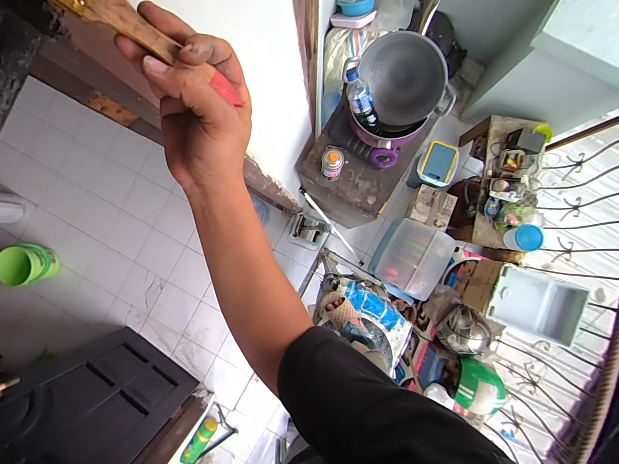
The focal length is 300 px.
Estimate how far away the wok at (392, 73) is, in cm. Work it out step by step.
Endpoints: (384, 34), (443, 115)
Physical span ≈ 28.2 cm
Span in the image = sqrt((443 - 384)^2 + (115 - 34)^2) = 100 px
Depth = focal length * physical span / span in the image = 300 * 28.2 / 100 = 84.6 cm
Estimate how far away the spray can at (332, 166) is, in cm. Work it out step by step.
Endpoints: (332, 147), (332, 180)
Physical span ≈ 10.7 cm
Span in the image = 180 - 147 = 33 px
Depth = focal length * physical span / span in the image = 300 * 10.7 / 33 = 97.3 cm
